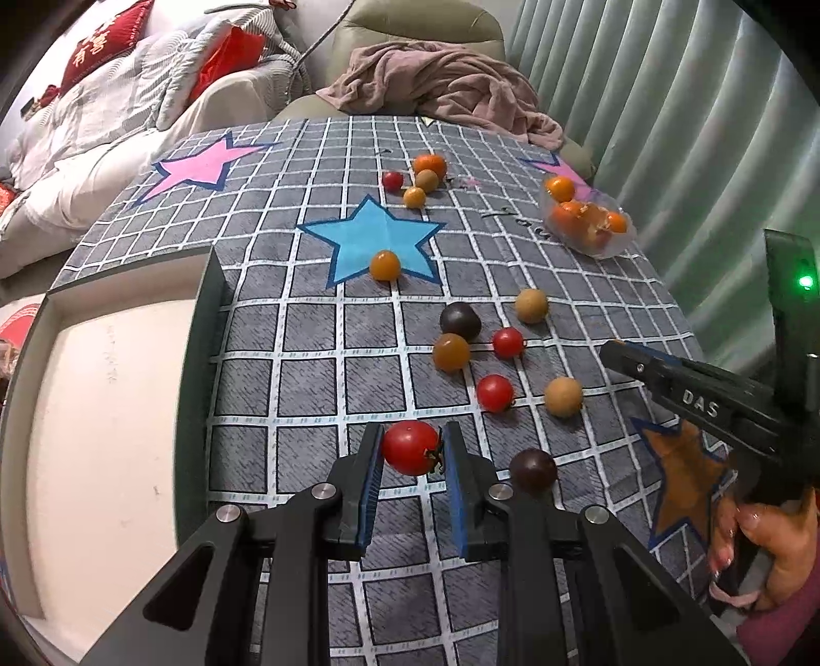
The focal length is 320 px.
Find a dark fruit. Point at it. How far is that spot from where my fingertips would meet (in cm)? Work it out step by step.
Where the fingertips would meet: at (413, 432), depth ≈ 13.1 cm
Dark fruit: at (459, 320), depth ≈ 19.6 cm
Ahead = object depth - fingertip depth = 19.6 - 13.1 = 6.5 cm
Right of the fingertips ≈ 2.9 cm
Down from the fingertips ≈ -5.3 cm
Straight-line distance = √(ahead² + right² + down²) = √(6.5² + 2.9² + (-5.3)²) = 8.9 cm
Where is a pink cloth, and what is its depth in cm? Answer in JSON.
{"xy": [436, 79], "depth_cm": 66.3}
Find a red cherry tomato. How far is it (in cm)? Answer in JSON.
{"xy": [408, 440], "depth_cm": 10.9}
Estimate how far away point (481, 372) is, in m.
0.20
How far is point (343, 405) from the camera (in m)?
0.17
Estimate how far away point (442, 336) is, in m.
0.19
